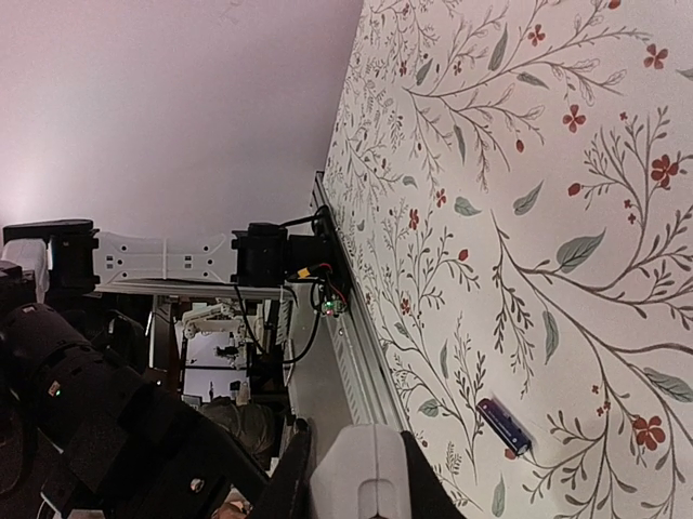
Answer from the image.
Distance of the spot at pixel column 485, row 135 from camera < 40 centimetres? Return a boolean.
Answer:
True
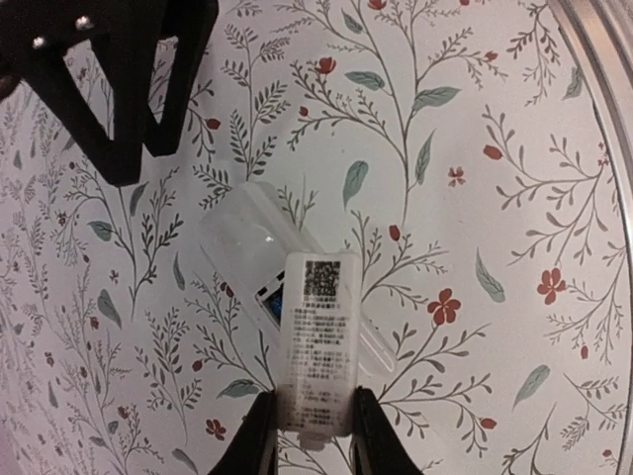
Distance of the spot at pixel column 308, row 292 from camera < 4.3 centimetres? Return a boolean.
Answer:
False
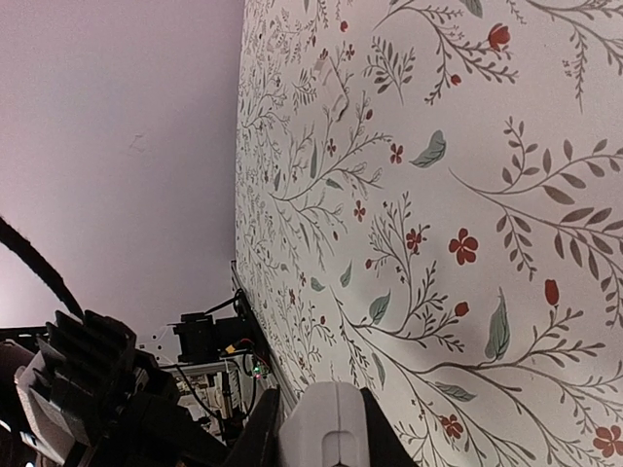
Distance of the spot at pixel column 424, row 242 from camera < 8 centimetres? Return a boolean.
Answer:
False
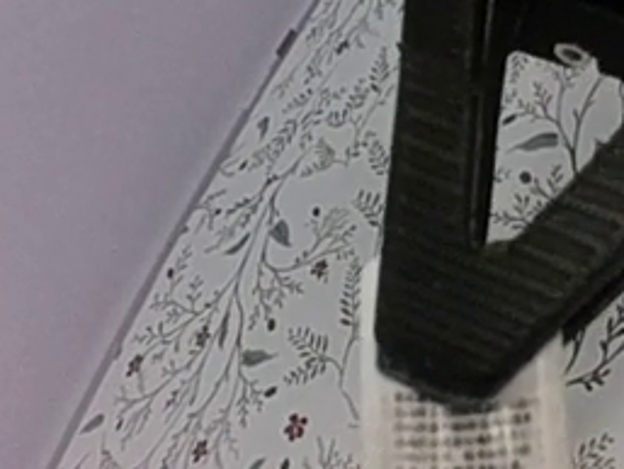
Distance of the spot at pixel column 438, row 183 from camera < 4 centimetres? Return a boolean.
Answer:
False
